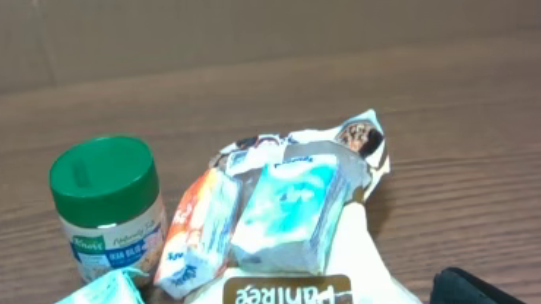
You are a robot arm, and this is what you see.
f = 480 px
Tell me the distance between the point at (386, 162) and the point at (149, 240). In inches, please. That's roughly 7.0 inches.
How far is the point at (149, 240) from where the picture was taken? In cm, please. It's 29.2 centimetres away.
